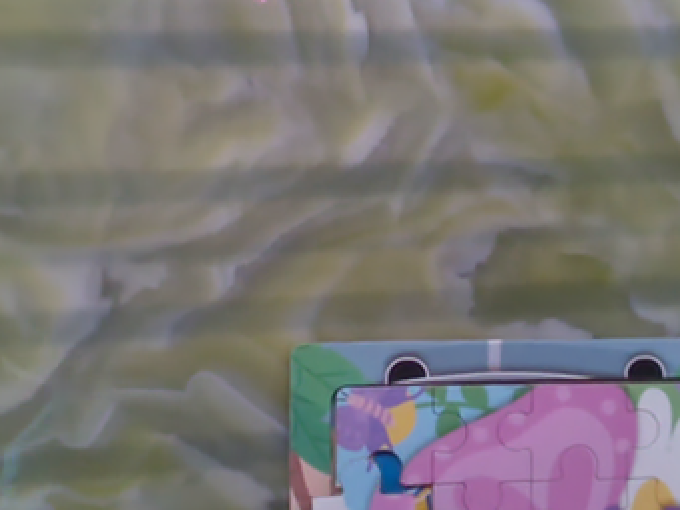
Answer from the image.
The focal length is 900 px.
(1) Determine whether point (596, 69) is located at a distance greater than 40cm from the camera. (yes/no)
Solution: No
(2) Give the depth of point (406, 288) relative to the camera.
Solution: Looks like 27.8cm.
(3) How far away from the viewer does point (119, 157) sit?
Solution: 27.0cm or so.
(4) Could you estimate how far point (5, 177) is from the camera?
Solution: Roughly 26.6cm from the viewpoint.
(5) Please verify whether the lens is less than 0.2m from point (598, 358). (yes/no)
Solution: No
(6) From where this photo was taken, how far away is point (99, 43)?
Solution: About 27.0cm.
